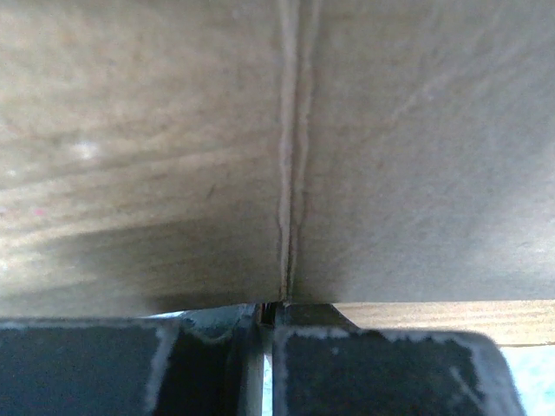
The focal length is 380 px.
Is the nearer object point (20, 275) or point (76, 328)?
point (76, 328)

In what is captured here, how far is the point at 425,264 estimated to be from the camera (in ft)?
0.250

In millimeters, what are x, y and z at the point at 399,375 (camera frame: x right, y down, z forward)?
(10, 14, 31)

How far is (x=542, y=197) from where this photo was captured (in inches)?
2.35

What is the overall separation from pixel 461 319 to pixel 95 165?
7.03 inches

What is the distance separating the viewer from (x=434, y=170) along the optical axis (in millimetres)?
52

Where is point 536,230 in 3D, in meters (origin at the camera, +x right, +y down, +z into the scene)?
(0.049, 0.004, 0.069)

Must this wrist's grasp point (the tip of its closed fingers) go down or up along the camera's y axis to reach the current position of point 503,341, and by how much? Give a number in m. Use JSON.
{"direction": "down", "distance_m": 0.047}

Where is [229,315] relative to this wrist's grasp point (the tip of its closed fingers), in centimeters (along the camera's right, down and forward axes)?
(-1.0, 0.5, -6.7)

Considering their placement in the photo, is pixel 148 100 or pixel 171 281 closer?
pixel 148 100

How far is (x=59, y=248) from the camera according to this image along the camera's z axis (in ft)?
0.203

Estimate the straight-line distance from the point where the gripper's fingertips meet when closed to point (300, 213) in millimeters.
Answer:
92

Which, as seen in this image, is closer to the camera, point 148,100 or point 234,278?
point 148,100

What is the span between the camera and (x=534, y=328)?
0.574ft

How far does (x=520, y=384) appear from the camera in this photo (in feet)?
0.939

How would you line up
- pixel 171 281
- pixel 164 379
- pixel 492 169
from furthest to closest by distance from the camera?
1. pixel 171 281
2. pixel 492 169
3. pixel 164 379

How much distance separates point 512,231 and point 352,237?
0.031 m

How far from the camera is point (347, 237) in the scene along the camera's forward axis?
0.214 ft

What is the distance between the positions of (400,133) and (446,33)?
0.041 feet

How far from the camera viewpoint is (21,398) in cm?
3.1

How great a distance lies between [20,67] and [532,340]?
0.218m

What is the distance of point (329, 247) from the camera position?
68 mm

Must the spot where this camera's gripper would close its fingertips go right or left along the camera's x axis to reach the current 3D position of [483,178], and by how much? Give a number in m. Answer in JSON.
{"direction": "right", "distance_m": 0.031}

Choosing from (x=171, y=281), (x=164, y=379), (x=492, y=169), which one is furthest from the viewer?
(x=171, y=281)

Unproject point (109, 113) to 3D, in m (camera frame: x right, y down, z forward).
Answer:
(-0.019, -0.011, 0.043)

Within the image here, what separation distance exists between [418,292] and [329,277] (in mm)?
25

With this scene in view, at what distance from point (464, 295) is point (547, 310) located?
0.122m
